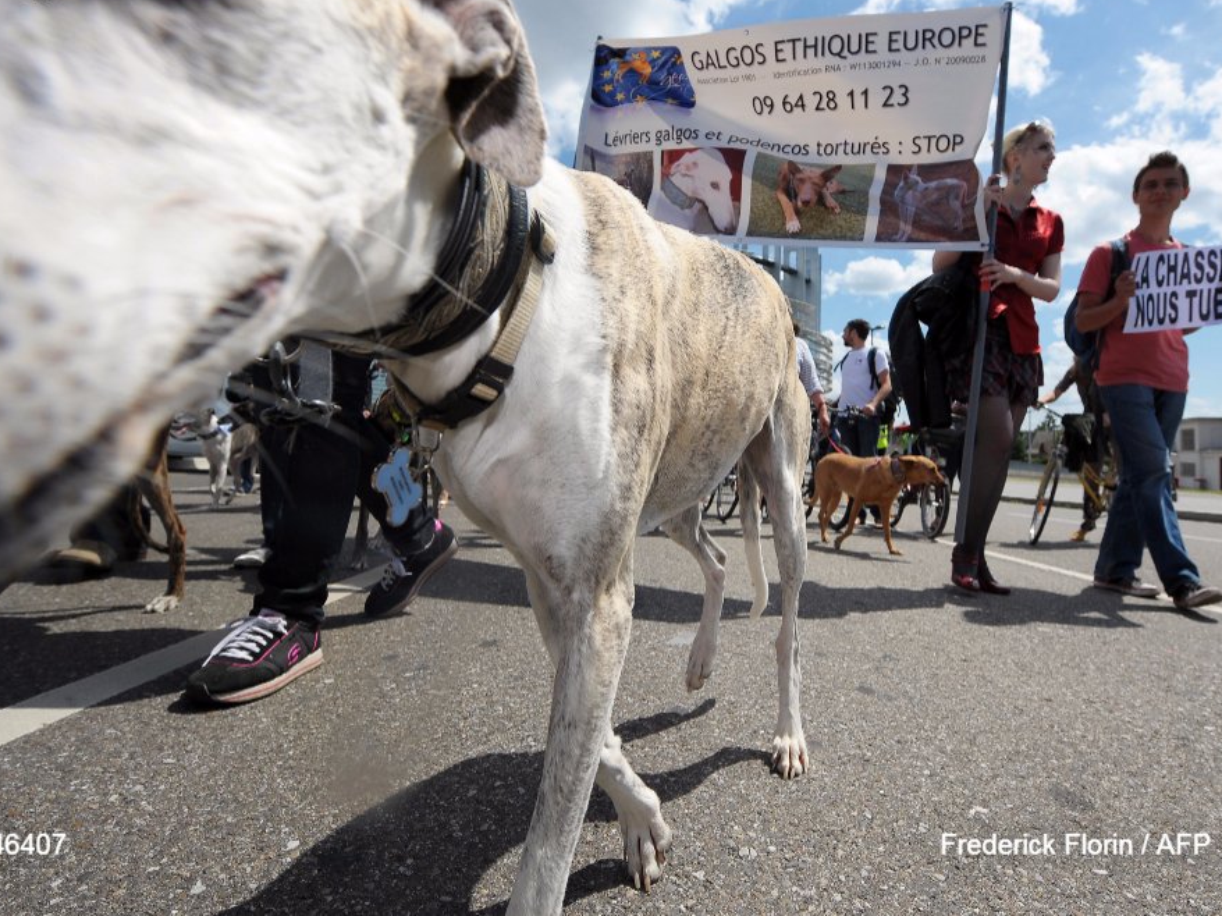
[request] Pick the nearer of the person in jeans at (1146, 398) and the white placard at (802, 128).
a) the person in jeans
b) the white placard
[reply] a) the person in jeans
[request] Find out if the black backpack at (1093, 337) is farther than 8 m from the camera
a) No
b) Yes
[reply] a) No
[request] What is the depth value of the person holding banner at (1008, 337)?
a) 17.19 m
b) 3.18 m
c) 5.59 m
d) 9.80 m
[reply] b) 3.18 m
